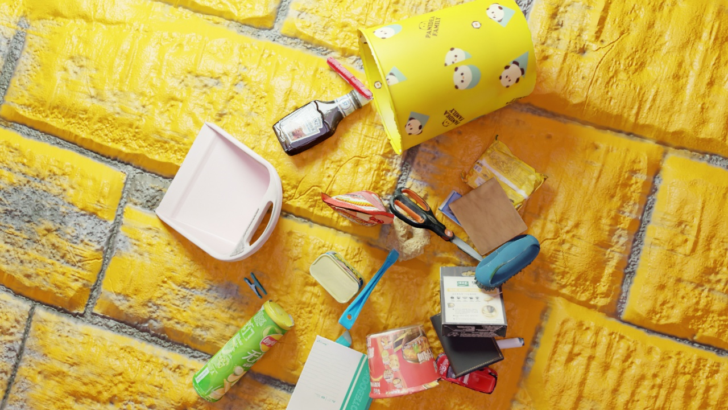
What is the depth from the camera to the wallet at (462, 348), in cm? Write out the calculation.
Opposite edges: (439, 313), (466, 374)
True size across the line of sight ≈ 12.5 cm
Apparent size = √((466 - 439)² + (374 - 313)²) = 67 px
Focal length ≈ 520 px
Distance = focal length · true size / apparent size = 520 · 12.5 / 67 = 97.0 cm
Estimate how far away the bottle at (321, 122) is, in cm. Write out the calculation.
Opposite edges: (279, 141), (364, 96)
True size across the line of sight ≈ 18.9 cm
Apparent size = √((364 - 279)² + (141 - 96)²) = 96 px
Distance = focal length · true size / apparent size = 520 · 18.9 / 96 = 102.4 cm
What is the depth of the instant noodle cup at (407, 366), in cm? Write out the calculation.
Opposite edges: (369, 369), (433, 357)
True size across the line of sight ≈ 12.0 cm
Apparent size = √((433 - 369)² + (369 - 357)²) = 65 px
Distance = focal length · true size / apparent size = 520 · 12.0 / 65 = 96.0 cm
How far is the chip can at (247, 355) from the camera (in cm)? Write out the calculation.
Opposite edges: (198, 395), (284, 309)
True size across the line of sight ≈ 23.4 cm
Apparent size = √((284 - 198)² + (395 - 309)²) = 122 px
Distance = focal length · true size / apparent size = 520 · 23.4 / 122 = 99.7 cm
